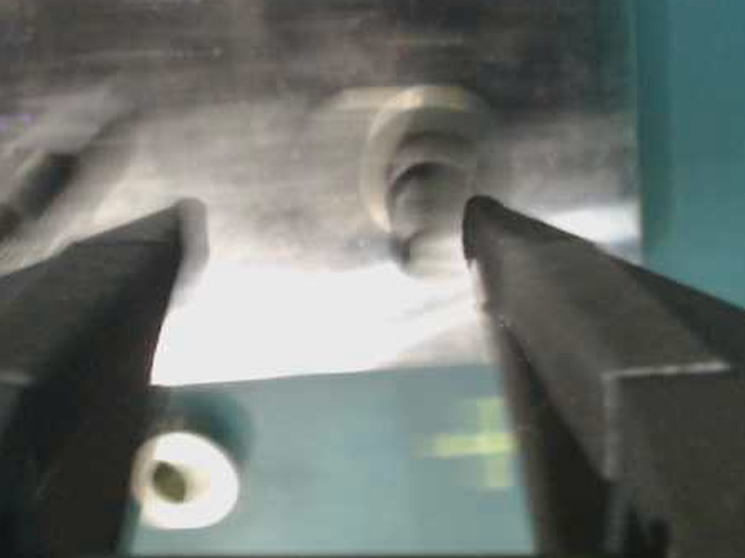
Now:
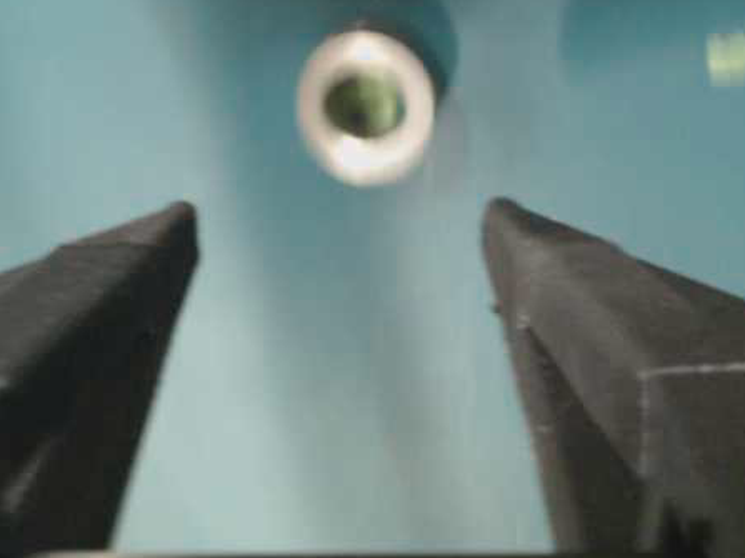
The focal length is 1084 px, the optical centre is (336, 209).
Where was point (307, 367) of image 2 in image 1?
out of view
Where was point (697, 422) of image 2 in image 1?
on the gripper
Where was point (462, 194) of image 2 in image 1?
[260, 529]
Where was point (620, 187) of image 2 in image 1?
[377, 528]
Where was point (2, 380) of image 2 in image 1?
on the gripper
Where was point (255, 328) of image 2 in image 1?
out of view
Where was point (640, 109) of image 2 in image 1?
[389, 478]
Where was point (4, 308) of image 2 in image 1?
on the gripper
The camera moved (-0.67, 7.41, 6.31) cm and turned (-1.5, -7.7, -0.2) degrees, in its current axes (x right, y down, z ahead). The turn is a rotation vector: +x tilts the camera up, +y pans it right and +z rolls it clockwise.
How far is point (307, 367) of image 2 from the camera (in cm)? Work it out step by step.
Match in image 1: out of view, so can't triangulate
Depth ≈ 22.8 cm
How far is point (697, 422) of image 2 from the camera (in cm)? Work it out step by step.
Match in image 1: it moves with the camera, so can't triangulate
Depth ≈ 8.1 cm
